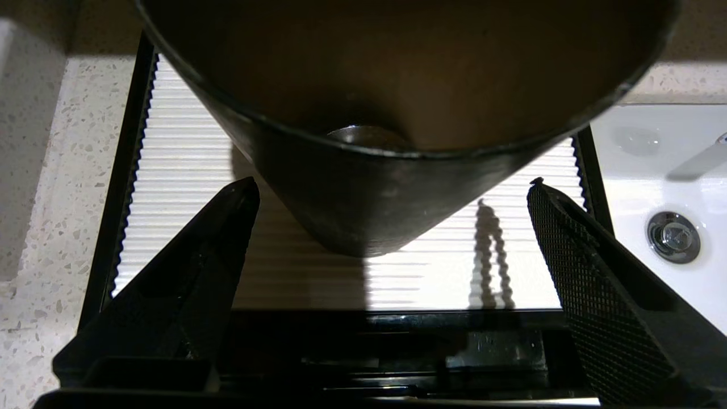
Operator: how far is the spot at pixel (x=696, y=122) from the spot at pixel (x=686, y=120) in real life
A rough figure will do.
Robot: 1 cm
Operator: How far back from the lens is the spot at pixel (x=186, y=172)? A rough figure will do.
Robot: 16 cm
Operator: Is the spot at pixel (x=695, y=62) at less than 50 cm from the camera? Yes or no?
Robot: yes
